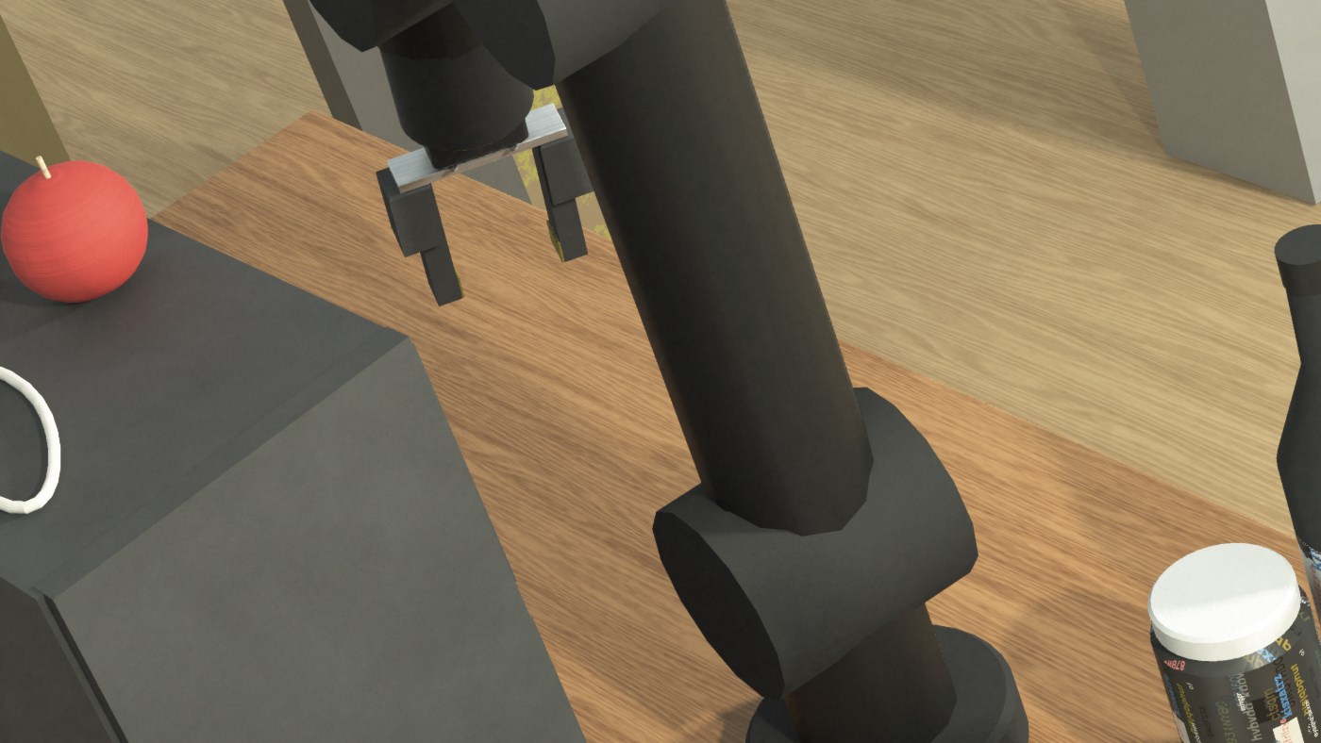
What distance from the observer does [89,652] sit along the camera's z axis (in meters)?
1.337

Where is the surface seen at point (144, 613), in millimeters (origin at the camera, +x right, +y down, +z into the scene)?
(-199, 93, 1348)

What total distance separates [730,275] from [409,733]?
27.3 cm

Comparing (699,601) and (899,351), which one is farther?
(899,351)

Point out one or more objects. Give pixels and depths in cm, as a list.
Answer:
- jar (1237, 648): 159.1 cm

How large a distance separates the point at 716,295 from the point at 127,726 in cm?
37.1

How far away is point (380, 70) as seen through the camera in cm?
334.8

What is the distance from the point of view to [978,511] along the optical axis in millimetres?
1960

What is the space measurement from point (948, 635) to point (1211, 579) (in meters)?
0.232

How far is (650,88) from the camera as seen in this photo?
152.4 centimetres

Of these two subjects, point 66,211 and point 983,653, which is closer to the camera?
point 66,211

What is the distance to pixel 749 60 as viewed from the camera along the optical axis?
416.4 cm

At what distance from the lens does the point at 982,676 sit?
1791 mm

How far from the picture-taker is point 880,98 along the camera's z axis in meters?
3.999

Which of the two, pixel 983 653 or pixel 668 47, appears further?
pixel 983 653

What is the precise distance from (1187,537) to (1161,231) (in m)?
1.756

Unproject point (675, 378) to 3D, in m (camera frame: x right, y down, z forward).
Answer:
(0.007, 0.003, 1.636)

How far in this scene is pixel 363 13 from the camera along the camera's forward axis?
1716 millimetres
